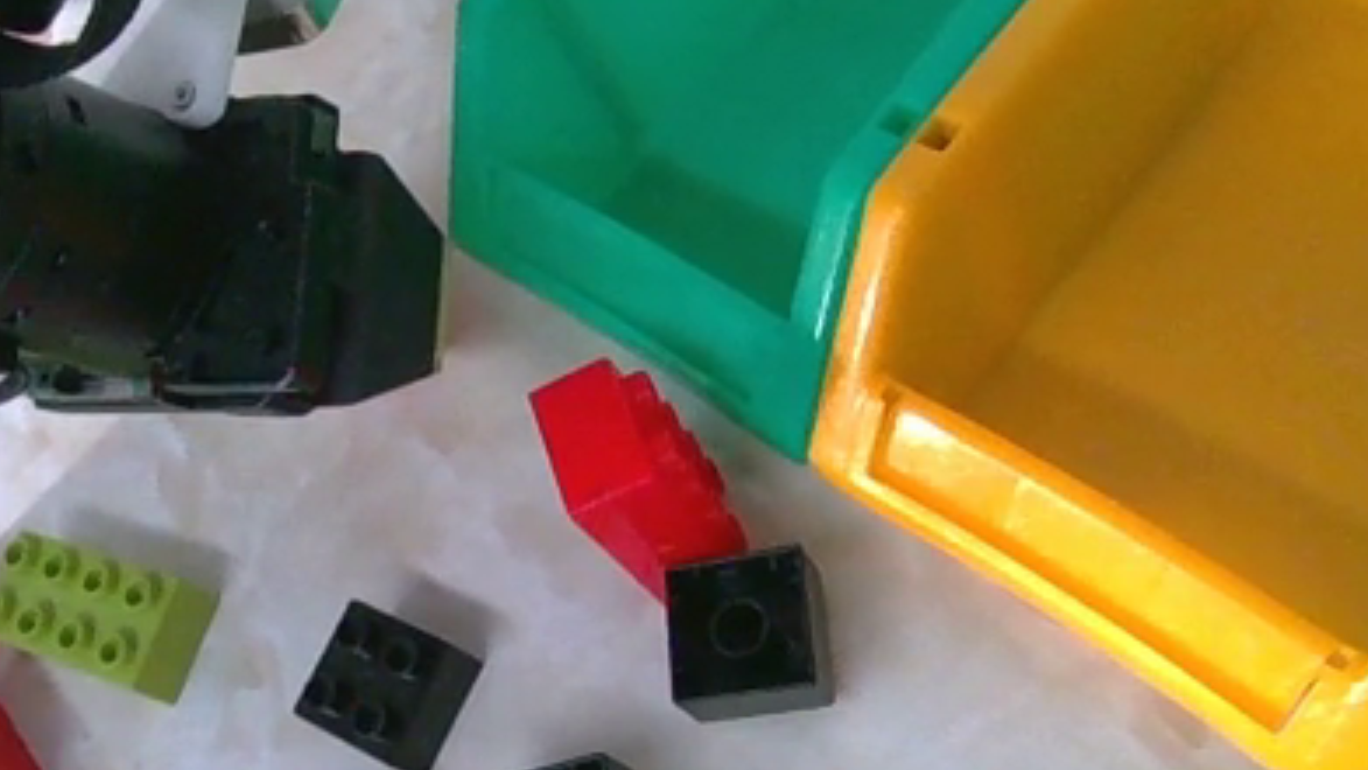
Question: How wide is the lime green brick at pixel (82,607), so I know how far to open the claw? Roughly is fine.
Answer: 3 cm

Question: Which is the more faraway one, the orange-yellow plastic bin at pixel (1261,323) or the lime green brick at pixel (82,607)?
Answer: The lime green brick

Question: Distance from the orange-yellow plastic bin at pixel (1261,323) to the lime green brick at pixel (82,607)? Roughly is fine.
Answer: 30 cm

